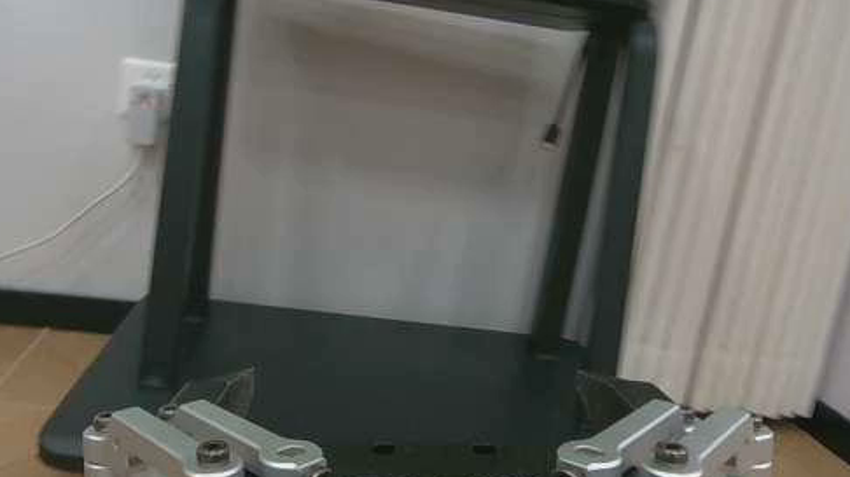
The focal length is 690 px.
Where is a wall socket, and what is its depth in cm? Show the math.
Position in the image: (144, 77)
Opposite edges: (142, 145), (148, 60)
Size in pixels = √((148 - 142)² + (145 - 60)²) = 85 px
True size ≈ 12.5 cm
Distance from the camera = focal length · true size / size in pixels = 690 · 12.5 / 85 = 101.5 cm
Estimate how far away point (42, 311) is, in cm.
106.4
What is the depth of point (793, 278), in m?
1.027
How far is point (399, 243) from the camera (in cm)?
111.0
